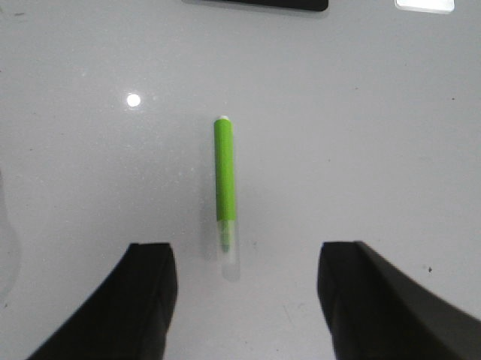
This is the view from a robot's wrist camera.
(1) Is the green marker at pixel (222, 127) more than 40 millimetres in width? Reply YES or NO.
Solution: NO
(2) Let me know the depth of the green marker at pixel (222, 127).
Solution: About 34 centimetres from the camera.
